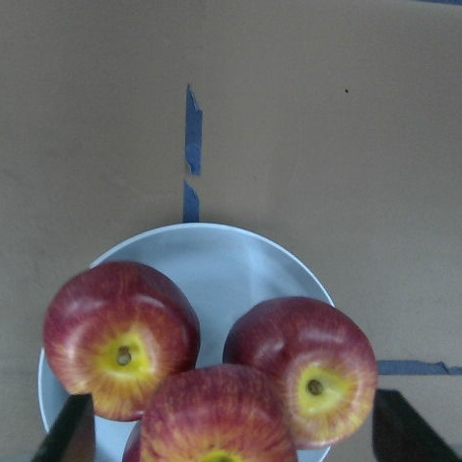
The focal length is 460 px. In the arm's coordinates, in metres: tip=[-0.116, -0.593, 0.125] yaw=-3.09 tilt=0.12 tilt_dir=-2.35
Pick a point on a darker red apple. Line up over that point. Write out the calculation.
Darker red apple: pixel (213, 419)
Going straight down, the gripper lands at: (230, 401)
Gap right in the image ≈ -0.006 m
Gap up in the image ≈ -0.006 m
Image right, in the arm's axes = (cos(yaw), sin(yaw)) = (cos(-3.09), sin(-3.09)) = (-0.999, -0.052)
Image up, in the arm's axes = (-sin(yaw), cos(yaw)) = (0.052, -0.999)
Move = gap right * image right + gap up * image up = -0.006 * (-0.999, -0.052) + (-0.006) * (0.052, -0.999) = (0.006, 0.006) m
Target = tip + move = (-0.116, -0.593) + (0.006, 0.006) = (-0.110, -0.587) m
Distance to move = sqrt(0.006^2 + 0.006^2) = 0.008 m
Lined up to begin with (within 0.02 m)? 0.008 < 0.02, so yes
